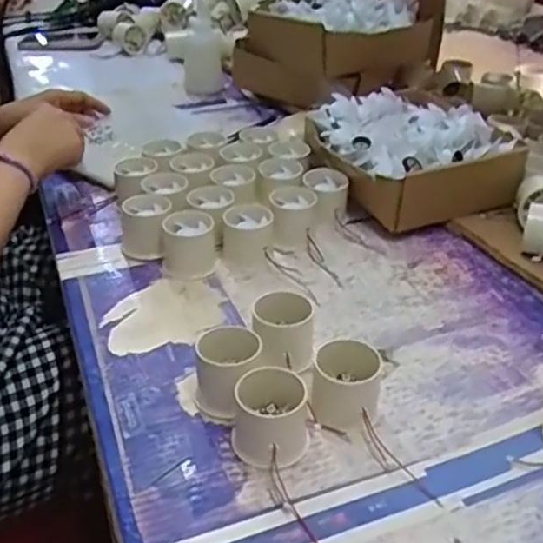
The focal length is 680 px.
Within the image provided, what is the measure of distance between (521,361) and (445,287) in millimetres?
127

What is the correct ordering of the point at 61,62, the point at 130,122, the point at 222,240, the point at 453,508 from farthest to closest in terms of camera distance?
1. the point at 61,62
2. the point at 130,122
3. the point at 222,240
4. the point at 453,508

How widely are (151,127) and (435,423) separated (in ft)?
2.206

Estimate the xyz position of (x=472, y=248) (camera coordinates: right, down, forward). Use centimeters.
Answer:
(21.6, -2.4, 73.1)

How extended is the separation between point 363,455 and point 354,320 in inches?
6.45

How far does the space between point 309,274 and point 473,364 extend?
19.2cm

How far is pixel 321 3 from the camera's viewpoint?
1034mm

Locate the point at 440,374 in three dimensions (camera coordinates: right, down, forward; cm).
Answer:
(14.0, 8.5, 56.3)

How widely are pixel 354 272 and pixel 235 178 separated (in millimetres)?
191

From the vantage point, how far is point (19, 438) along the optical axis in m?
0.681

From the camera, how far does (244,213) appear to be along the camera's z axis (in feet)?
2.293

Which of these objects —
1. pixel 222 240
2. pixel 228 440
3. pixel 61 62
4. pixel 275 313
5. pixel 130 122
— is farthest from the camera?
pixel 61 62

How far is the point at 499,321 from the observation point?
62.3 cm

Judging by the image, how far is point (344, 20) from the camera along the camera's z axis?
0.927 m

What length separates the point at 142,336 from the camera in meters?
0.606

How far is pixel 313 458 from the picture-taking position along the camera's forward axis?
0.489 m

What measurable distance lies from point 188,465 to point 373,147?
0.429 meters

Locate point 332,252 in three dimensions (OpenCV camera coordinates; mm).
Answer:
(66, -21, 730)

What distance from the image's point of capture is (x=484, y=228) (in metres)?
0.741

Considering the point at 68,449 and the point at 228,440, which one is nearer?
the point at 228,440

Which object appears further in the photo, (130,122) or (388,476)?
(130,122)

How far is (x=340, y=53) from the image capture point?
91.1 centimetres

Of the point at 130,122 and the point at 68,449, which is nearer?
the point at 68,449
